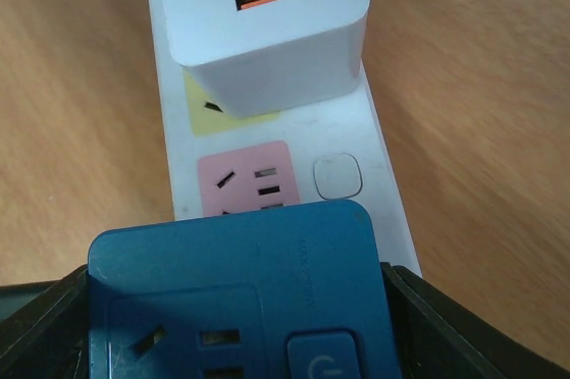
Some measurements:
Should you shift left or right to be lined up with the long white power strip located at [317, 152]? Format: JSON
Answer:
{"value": "right"}
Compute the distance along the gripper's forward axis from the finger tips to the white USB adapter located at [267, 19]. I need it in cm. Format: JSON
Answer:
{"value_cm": 3.0}
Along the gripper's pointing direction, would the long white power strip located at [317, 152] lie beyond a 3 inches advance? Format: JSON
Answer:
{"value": false}
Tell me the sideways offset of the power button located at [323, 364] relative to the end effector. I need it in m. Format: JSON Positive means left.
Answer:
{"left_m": -0.014}
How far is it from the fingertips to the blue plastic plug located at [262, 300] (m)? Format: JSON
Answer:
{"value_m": 0.021}
